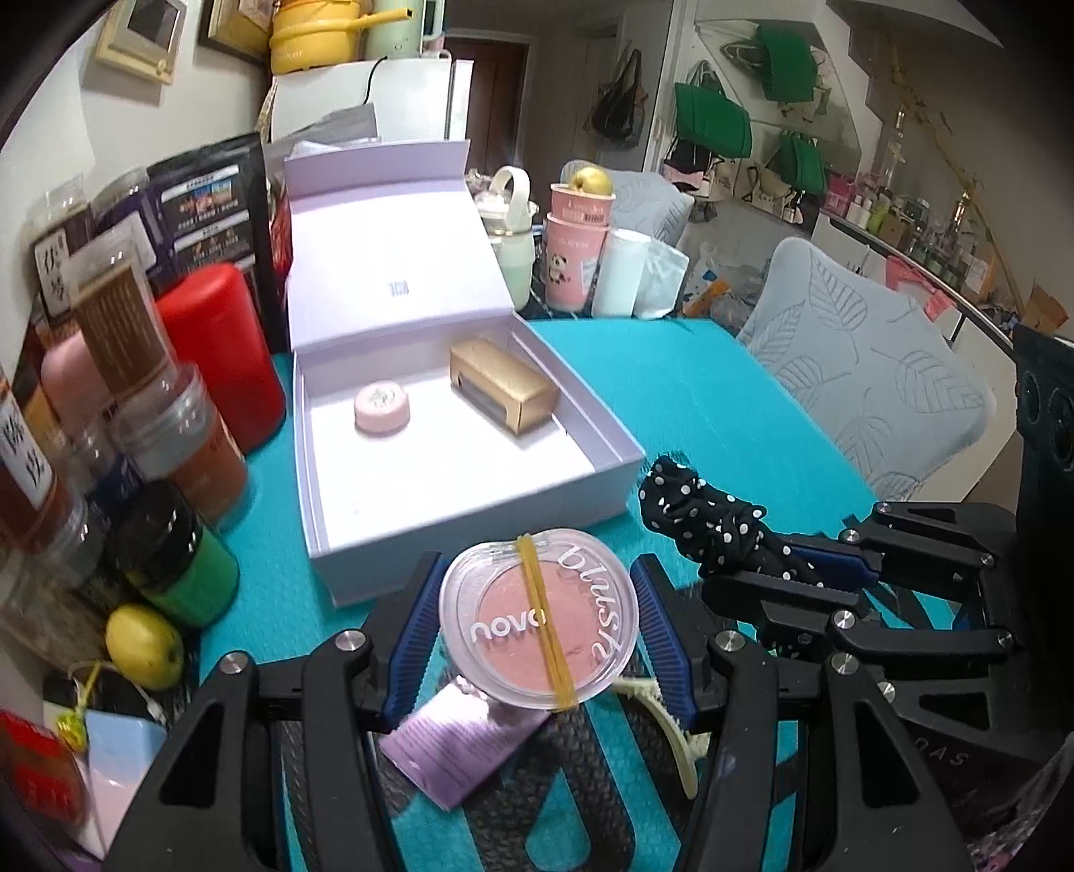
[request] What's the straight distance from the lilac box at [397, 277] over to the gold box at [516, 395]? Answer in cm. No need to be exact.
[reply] approx 18 cm
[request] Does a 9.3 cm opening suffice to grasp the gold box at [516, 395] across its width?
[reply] Yes
